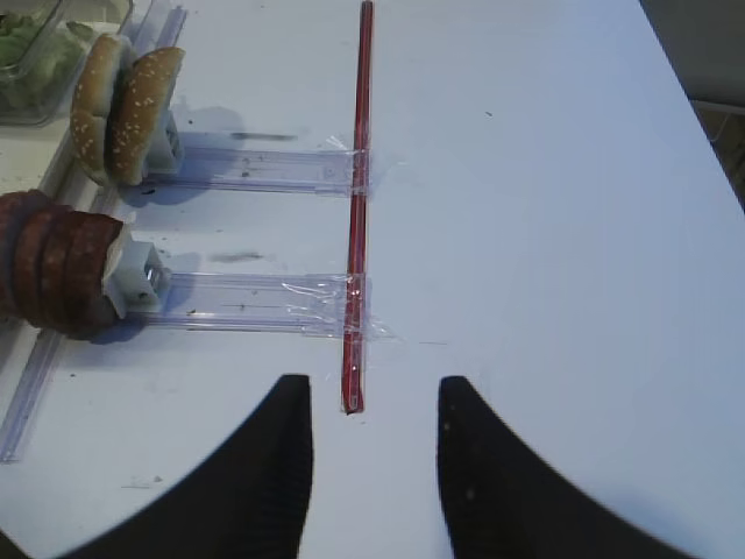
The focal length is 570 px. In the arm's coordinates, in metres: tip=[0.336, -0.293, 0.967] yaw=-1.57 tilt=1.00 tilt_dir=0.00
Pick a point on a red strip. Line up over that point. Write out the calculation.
Red strip: at (355, 233)
Where the gripper would land: (368, 557)
Offset right in the image ≈ -0.010 m
Offset up in the image ≈ 0.188 m
Image right, in the arm's axes = (cos(yaw), sin(yaw)) = (cos(-1.57), sin(-1.57)) = (0.001, -1.000)
Image up, in the arm's axes = (-sin(yaw), cos(yaw)) = (1.000, 0.001)
Move = offset right × image right + offset up × image up = -0.010 × (0.001, -1.000) + 0.188 × (1.000, 0.001) = (0.188, 0.010) m
Target = tip + move = (0.336, -0.293) + (0.188, 0.010) = (0.524, -0.283) m
Distance to move = √(0.188² + 0.010²) = 0.188 m
Already lined up (within 0.02 m)? 0.188 ≥ 0.02, so no
